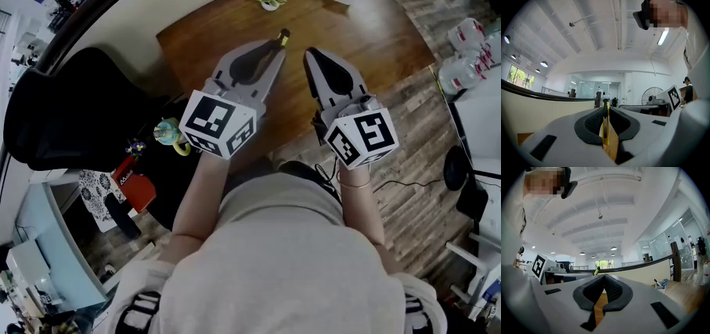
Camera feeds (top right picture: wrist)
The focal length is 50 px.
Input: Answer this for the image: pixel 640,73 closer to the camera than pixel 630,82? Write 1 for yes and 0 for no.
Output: 1
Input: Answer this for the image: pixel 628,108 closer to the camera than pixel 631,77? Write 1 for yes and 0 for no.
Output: 1
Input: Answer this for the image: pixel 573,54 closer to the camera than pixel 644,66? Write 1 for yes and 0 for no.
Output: 0
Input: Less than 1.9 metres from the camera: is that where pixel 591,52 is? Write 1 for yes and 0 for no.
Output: 0
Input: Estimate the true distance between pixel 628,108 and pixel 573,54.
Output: The distance separating pixel 628,108 and pixel 573,54 is roughly 4.15 metres.
